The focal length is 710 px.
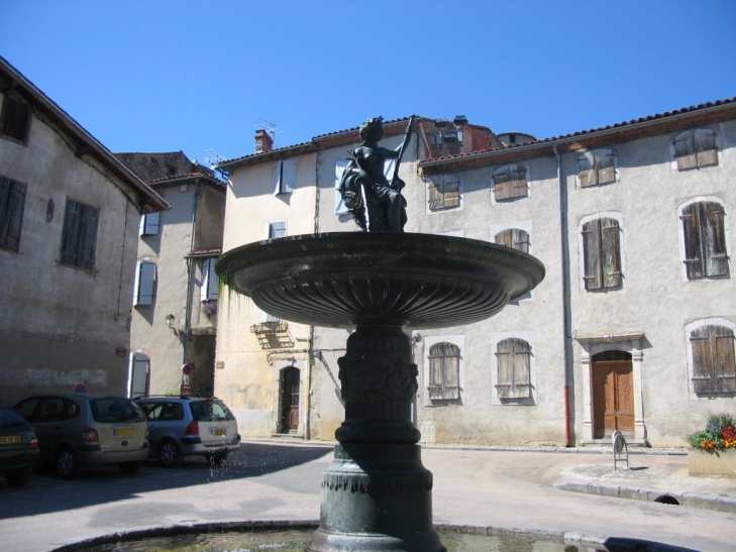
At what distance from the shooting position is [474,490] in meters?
10.9

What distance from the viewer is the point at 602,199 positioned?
1925 centimetres

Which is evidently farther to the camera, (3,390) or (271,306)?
(3,390)

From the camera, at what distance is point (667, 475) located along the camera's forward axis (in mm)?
11833

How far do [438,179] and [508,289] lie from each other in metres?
16.8

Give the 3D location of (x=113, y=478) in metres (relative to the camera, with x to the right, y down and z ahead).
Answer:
(-4.23, 3.37, 11.88)

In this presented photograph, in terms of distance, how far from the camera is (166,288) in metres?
27.6

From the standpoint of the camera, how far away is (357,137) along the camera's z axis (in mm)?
23360

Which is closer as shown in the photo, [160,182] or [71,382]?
[71,382]

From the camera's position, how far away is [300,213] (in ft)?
81.3

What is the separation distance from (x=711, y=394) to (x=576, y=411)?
3.26 m

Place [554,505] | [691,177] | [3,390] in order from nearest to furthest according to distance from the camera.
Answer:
[554,505] < [3,390] < [691,177]

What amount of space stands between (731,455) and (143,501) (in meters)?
8.79

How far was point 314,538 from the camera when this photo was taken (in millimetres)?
5215

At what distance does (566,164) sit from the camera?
1998cm

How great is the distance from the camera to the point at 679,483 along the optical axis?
423 inches

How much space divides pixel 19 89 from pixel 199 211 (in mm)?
12548

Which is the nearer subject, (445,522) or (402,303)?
(402,303)

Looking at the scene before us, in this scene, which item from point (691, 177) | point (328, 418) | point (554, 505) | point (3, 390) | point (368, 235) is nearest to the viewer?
point (368, 235)

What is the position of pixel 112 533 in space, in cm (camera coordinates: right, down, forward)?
(-219, 221, 614)

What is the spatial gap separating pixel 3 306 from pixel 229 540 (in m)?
10.6

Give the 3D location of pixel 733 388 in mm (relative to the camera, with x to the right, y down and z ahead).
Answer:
(8490, 2603, 16603)

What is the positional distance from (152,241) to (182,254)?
5.60ft
